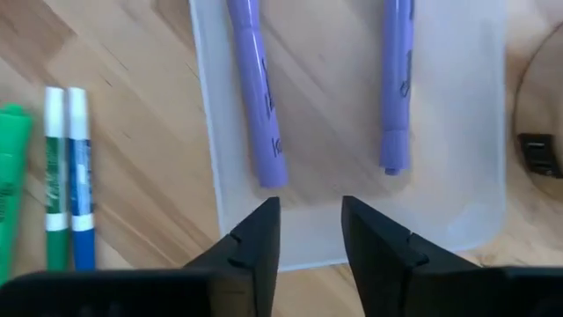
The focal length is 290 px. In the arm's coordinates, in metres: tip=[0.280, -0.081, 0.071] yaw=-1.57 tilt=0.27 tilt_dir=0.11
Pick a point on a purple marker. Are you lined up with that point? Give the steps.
Purple marker: pixel (268, 157)
Going straight down, the gripper lands at: (307, 175)
Offset right in the image ≈ -0.023 m
Offset up in the image ≈ 0.014 m
Image right, in the arm's axes = (cos(yaw), sin(yaw)) = (cos(-1.57), sin(-1.57)) = (0.001, -1.000)
Image up, in the arm's axes = (-sin(yaw), cos(yaw)) = (1.000, 0.001)
Move = offset right × image right + offset up × image up = -0.023 × (0.001, -1.000) + 0.014 × (1.000, 0.001) = (0.014, 0.023) m
Goal = tip + move = (0.280, -0.081) + (0.014, 0.023) = (0.294, -0.058) m
Distance to move = √(0.014² + 0.023²) = 0.027 m
Lined up (within 0.02 m)? 0.027 ≥ 0.02, so no
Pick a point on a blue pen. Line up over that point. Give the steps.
Blue pen: pixel (79, 142)
Going straight down, the gripper lands at: (307, 175)
Offset right in the image ≈ -0.140 m
Offset up in the image ≈ 0.022 m
Image right, in the arm's axes = (cos(yaw), sin(yaw)) = (cos(-1.57), sin(-1.57)) = (0.001, -1.000)
Image up, in the arm's axes = (-sin(yaw), cos(yaw)) = (1.000, 0.001)
Move = offset right × image right + offset up × image up = -0.140 × (0.001, -1.000) + 0.022 × (1.000, 0.001) = (0.022, 0.140) m
Goal = tip + move = (0.280, -0.081) + (0.022, 0.140) = (0.302, 0.059) m
Distance to move = √(0.022² + 0.140²) = 0.142 m
Already lined up (within 0.02 m)? 0.142 ≥ 0.02, so no
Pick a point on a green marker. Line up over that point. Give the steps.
Green marker: pixel (14, 118)
Going straight down, the gripper lands at: (307, 175)
Offset right in the image ≈ -0.173 m
Offset up in the image ≈ 0.037 m
Image right, in the arm's axes = (cos(yaw), sin(yaw)) = (cos(-1.57), sin(-1.57)) = (0.001, -1.000)
Image up, in the arm's axes = (-sin(yaw), cos(yaw)) = (1.000, 0.001)
Move = offset right × image right + offset up × image up = -0.173 × (0.001, -1.000) + 0.037 × (1.000, 0.001) = (0.037, 0.173) m
Goal = tip + move = (0.280, -0.081) + (0.037, 0.173) = (0.317, 0.092) m
Distance to move = √(0.037² + 0.173²) = 0.177 m
Already lined up (within 0.02 m)? 0.177 ≥ 0.02, so no
